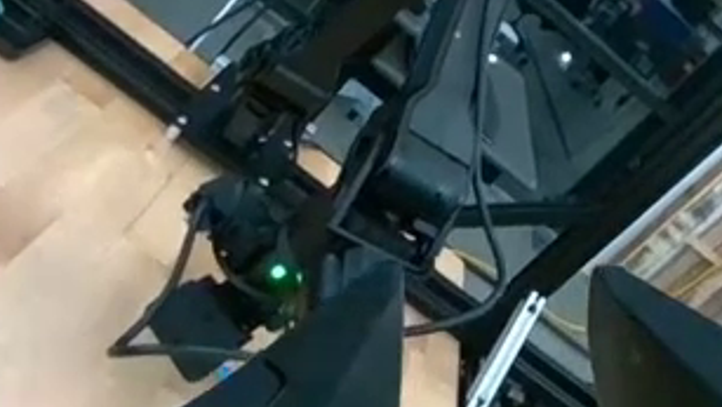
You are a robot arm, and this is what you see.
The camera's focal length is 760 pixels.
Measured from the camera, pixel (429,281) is 917 mm away.
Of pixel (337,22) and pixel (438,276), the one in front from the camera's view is pixel (337,22).
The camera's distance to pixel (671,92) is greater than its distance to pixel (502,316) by 2721 mm.
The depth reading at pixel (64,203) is 651 mm.
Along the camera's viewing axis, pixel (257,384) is 70 mm out.
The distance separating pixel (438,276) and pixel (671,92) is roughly 3089 mm.
